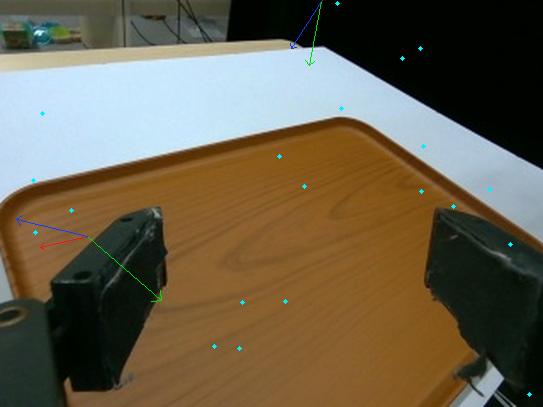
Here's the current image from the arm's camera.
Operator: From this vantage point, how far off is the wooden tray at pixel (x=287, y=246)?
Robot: 28.3 centimeters.
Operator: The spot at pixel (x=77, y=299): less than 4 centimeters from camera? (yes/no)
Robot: No.
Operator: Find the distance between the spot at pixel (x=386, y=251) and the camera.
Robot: 30.2 centimeters.
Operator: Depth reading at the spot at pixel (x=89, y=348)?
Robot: 6.6 centimeters.
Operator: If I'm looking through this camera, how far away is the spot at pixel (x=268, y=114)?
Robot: 43.9 centimeters.
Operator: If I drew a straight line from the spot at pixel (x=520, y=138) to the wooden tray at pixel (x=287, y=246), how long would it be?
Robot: 72.5 centimeters.
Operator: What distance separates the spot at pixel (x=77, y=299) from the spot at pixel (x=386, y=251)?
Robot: 27.1 centimeters.
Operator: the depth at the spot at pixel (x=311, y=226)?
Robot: 30.5 centimeters.
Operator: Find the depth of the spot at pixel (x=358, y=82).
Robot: 57.1 centimeters.
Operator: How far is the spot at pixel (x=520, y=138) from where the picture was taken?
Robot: 77.1 centimeters.
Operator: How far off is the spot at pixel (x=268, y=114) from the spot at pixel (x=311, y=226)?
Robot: 18.7 centimeters.
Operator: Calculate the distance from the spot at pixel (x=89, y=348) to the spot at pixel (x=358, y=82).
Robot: 57.4 centimeters.
